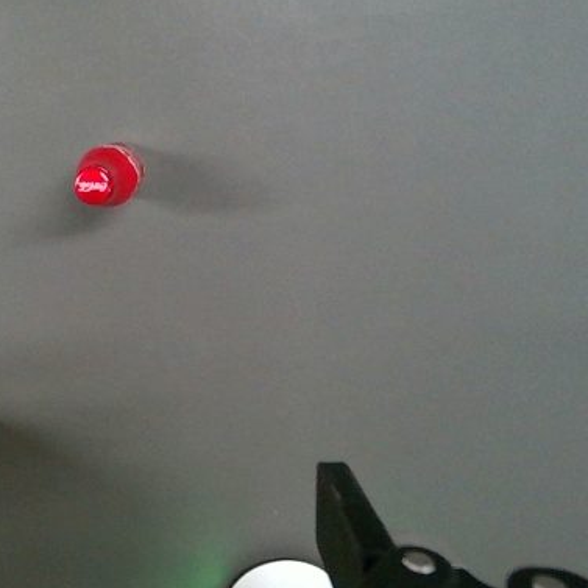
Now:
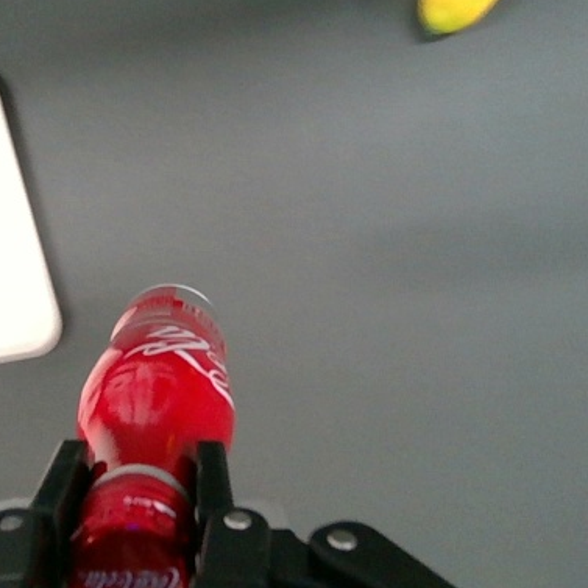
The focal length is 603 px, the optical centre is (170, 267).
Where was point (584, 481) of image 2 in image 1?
[345, 331]
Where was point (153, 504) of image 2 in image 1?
moved
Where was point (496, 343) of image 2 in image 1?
[278, 198]
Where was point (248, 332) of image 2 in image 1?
[67, 166]
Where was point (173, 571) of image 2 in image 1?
moved
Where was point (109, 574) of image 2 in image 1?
moved
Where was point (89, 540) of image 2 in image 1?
moved
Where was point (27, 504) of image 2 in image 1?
on the gripper
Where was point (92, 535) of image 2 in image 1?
moved
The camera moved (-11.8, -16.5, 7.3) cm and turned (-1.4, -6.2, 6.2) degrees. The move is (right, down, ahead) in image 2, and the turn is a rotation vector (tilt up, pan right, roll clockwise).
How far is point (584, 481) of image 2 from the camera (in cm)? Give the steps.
In image 1: (345, 331)
Lens distortion: small
Without the rotation = (345, 331) rotated by (1.4, 6.2, -6.2) degrees = (423, 295)
Disparity in y = 295 - 481 = -186 px
Pixels from centre = 295 - 267 = 28 px
Depth = (focal length * move down - pixels from centre * move ahead) / disparity = (603 * (-16.5) - 28 * 7.3) / (-186) = (-9949.5 - 204.4) / (-186) = -10153.9 / (-186) = 54.6 cm
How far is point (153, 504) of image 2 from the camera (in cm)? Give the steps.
In image 1: it moved, so can't triangulate
Depth by eye ≈ 12.0 cm
